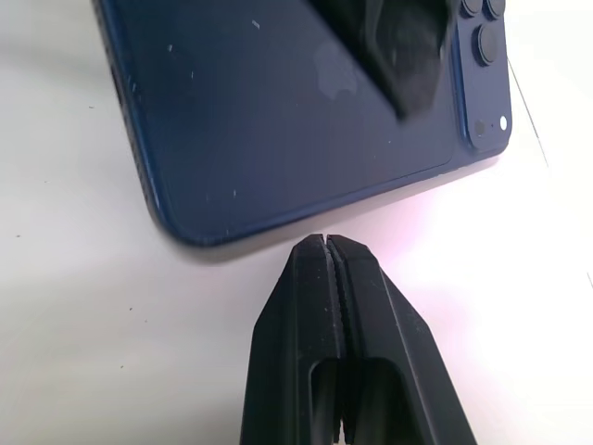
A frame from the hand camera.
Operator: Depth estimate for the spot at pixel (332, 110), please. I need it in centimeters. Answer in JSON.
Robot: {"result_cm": 10.7}
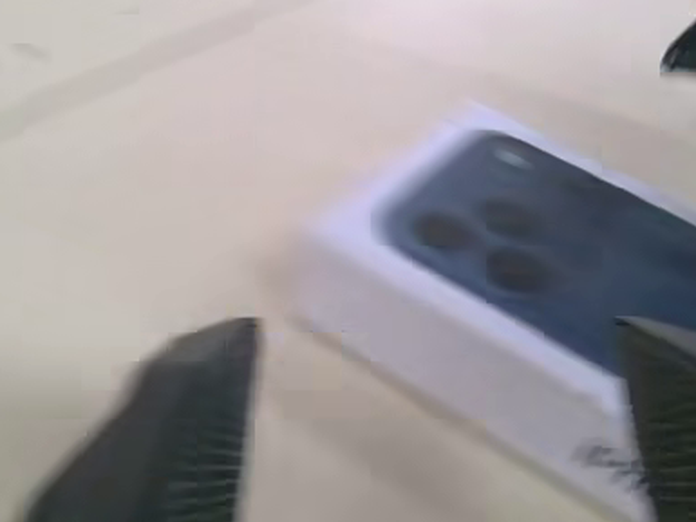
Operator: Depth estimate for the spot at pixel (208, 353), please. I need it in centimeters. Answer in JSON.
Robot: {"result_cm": 8.8}
